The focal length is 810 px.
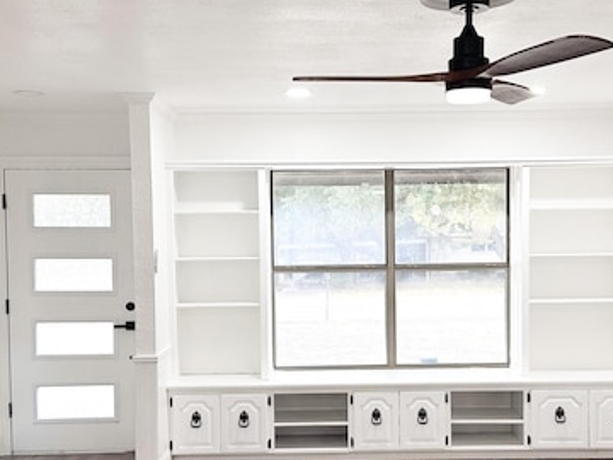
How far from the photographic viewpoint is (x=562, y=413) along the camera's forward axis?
545 cm

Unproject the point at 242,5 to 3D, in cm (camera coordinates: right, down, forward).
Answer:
(-25, -87, 325)

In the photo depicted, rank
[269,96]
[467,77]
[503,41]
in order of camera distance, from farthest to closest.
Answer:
[269,96] > [503,41] > [467,77]

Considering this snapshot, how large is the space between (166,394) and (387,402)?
1507mm

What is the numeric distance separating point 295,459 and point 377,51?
2956mm

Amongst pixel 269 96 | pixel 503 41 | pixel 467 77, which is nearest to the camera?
pixel 467 77

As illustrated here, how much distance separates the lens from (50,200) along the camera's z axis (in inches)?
236

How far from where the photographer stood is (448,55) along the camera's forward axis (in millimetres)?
4097

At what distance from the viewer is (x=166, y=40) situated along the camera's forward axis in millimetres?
3815

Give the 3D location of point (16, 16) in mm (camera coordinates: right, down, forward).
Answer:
(-1172, -861, 3427)

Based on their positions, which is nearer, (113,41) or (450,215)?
(113,41)

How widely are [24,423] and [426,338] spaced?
3007 millimetres

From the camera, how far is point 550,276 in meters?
5.89

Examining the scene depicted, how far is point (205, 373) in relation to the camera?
5.99 metres

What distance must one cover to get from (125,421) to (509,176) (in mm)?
3363

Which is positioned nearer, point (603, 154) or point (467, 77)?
point (467, 77)

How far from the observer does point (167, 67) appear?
14.5 ft

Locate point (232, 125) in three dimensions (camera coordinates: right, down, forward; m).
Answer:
(-0.52, -0.74, 5.84)

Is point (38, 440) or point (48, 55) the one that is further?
point (38, 440)

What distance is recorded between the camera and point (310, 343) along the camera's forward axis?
6.04 metres

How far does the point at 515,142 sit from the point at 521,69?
119 inches

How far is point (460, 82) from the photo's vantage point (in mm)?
2965

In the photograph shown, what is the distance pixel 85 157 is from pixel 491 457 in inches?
141
